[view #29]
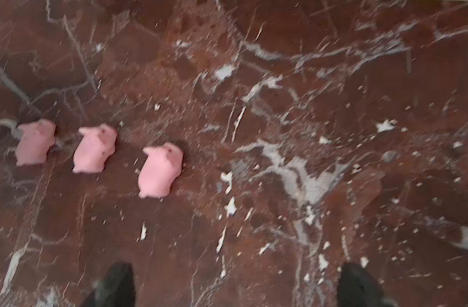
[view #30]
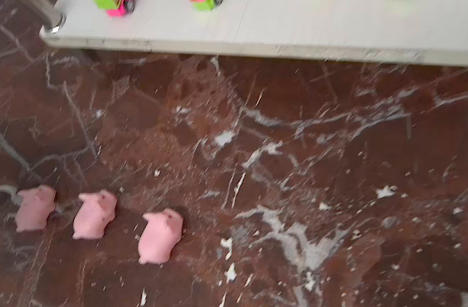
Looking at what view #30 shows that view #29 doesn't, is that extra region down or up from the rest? up
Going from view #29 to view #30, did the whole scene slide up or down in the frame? down
